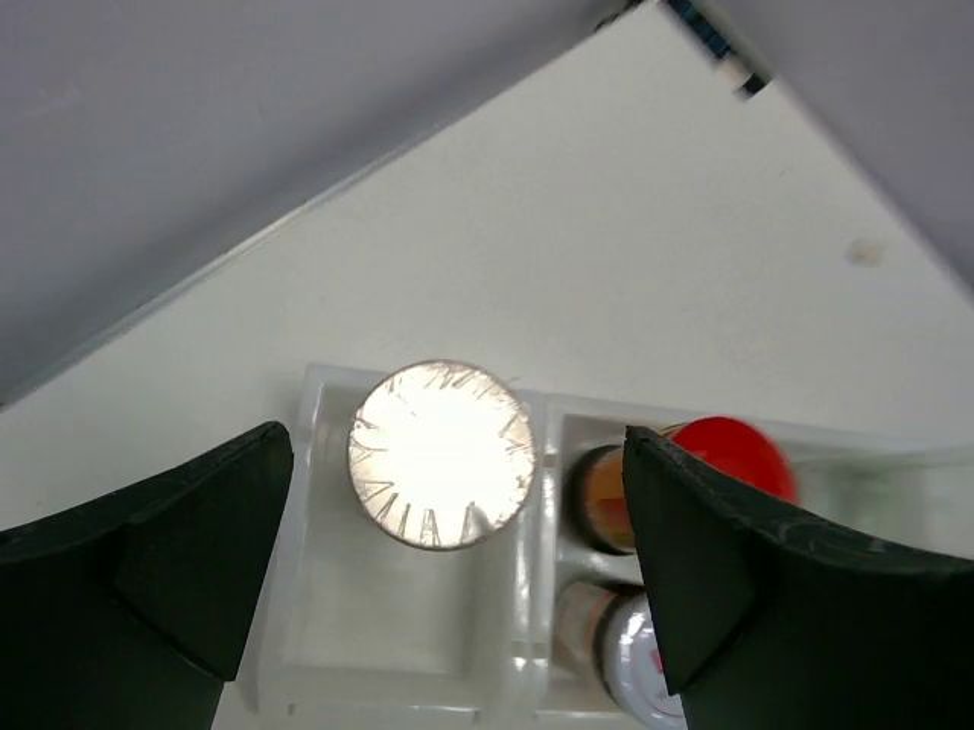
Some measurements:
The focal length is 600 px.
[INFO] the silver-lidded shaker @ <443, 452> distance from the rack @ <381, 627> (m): 0.175
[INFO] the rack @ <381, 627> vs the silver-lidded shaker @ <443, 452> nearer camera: silver-lidded shaker
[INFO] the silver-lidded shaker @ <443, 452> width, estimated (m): 0.063
